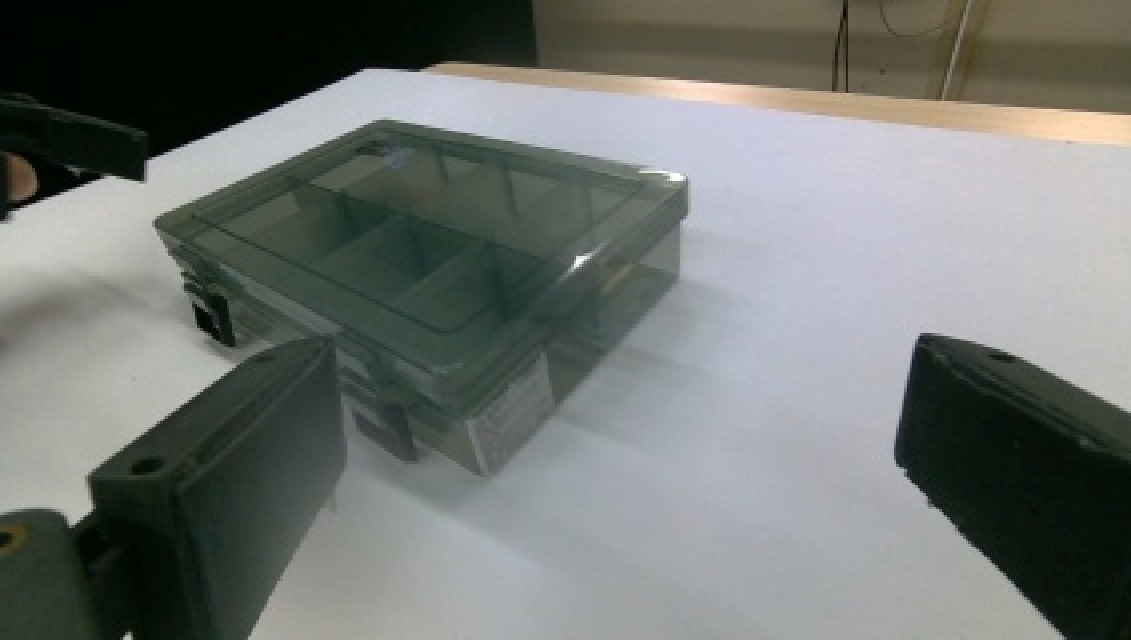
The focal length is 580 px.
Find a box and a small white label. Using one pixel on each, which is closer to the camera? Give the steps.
Box: pixel (457, 249), depth ≈ 22.4 cm
Small white label: pixel (521, 409), depth ≈ 17.7 cm
Depths: 17.7 < 22.4
Closer: small white label
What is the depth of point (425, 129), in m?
0.311
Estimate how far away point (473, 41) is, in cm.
123.3
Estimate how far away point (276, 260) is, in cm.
21.2
